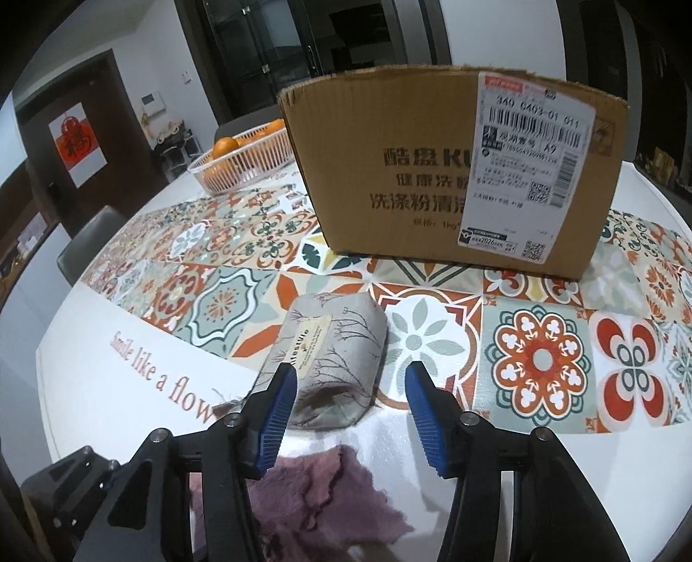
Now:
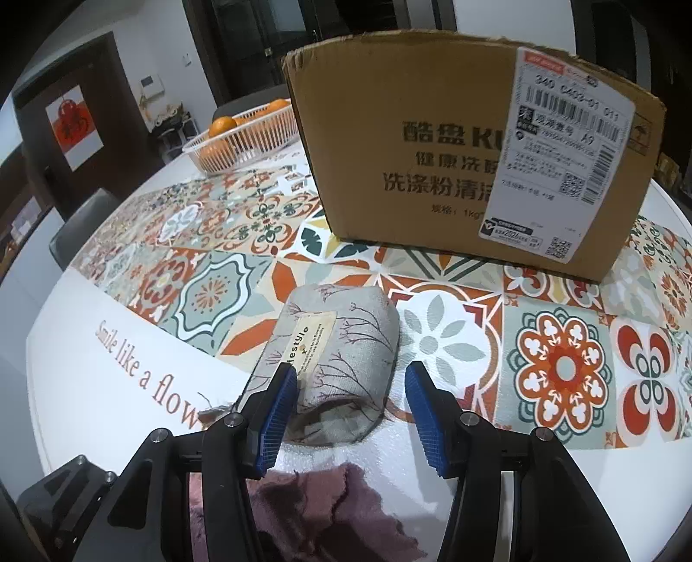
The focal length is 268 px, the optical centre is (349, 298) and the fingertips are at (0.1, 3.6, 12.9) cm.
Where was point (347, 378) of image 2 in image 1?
[340, 368]
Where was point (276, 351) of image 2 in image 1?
[281, 351]
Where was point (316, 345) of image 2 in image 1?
[315, 344]
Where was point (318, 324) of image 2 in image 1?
[316, 327]
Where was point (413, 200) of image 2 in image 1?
[396, 216]
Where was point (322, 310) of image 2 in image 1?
[320, 314]
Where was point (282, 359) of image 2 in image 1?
[285, 358]
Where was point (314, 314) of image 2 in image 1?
[313, 318]
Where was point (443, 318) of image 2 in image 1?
[427, 319]
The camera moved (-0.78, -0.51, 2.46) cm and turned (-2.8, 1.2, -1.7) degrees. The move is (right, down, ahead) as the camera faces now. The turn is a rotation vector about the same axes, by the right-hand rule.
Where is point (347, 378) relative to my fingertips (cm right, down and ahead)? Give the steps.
Same point in image 1: (340, 368)
Lens distortion: small
With the camera's turn undone = (340, 368) rotated by (2.8, -1.2, 1.7) degrees = (333, 354)
Disparity in y = 354 − 378 = -24 px
Pixels from centre = 354 − 298 = 56 px
Depth = (focal length × move down − pixels from centre × move ahead) ÷ disparity = (268 × (-0.51) − 56 × 2.46) ÷ (-24) = (-136.68 − 137.76) ÷ (-24) = -274.44 ÷ (-24) = 11.4 cm
Right of the camera = (x − centre x) × depth ÷ focal length = (347 − 349) × 11.4 ÷ 268 = -0.1 cm
Down from the camera = (y − centre y) × depth ÷ focal length = (378 − 298) × 11.4 ÷ 268 = 3.4 cm
Offset = (right, down, depth) − fingertips = (-0.1, 3.4, 11.4) − (0.1, 3.6, 12.9) = (-0.2, -0.2, -1.5) cm
Between the fingers? yes
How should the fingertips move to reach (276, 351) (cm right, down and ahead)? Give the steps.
Same point in image 1: (281, 351)
Lens distortion: small
With the camera's turn undone = (281, 351) rotated by (2.8, -1.2, 1.7) degrees = (274, 336)
Disparity in y = 336 − 351 = -15 px
Pixels from centre = 336 − 298 = 38 px
Depth = (focal length × move down − pixels from centre × move ahead) ÷ disparity = (268 × (-0.51) − 38 × 2.46) ÷ (-15) = (-136.68 − 93.48) ÷ (-15) = -230.16 ÷ (-15) = 15.3 cm
Right of the camera ≈ -4.4 cm
Down from the camera ≈ 3.2 cm
Offset = (right, down, depth) − fingertips = (-4.4, 3.2, 15.3) − (0.1, 3.6, 12.9) = (-4.5, -0.4, 2.4) cm
Between the fingers? no
